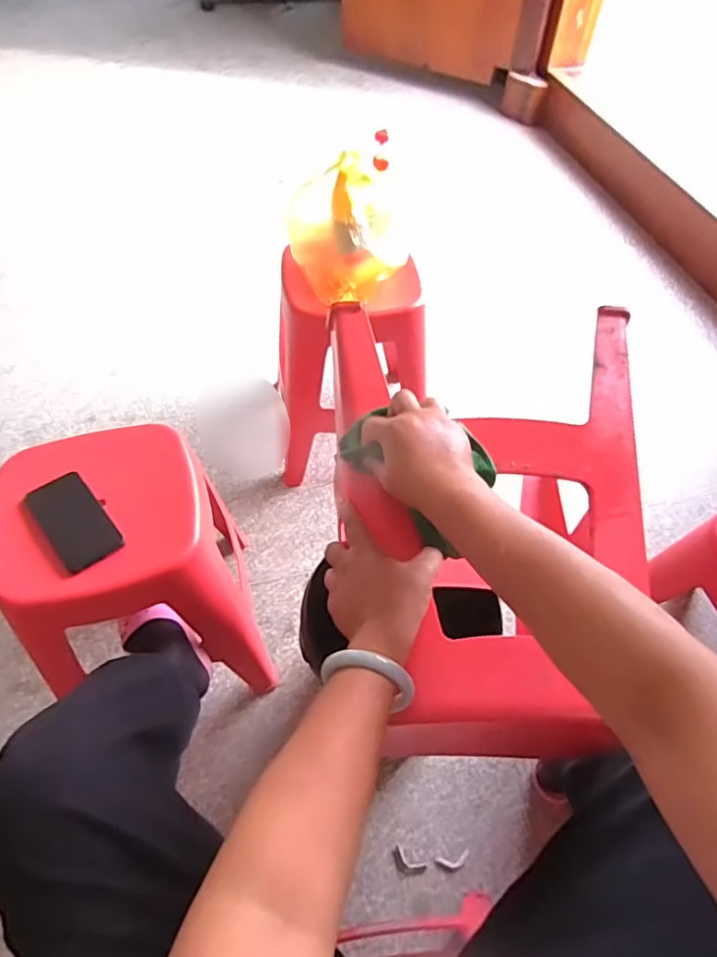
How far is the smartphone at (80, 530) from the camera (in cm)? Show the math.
Opposite edges: (47, 483), (99, 563)
Physical size parallel to the image plane: about 13.2 cm
Size in the image = sqrt((99 - 47)^2 + (563 - 483)^2) = 95 px
Focal length: about 560 px
Distance from the camera = focal length * physical size / size in the image = 560 * 13.2 / 95 = 77.8 cm
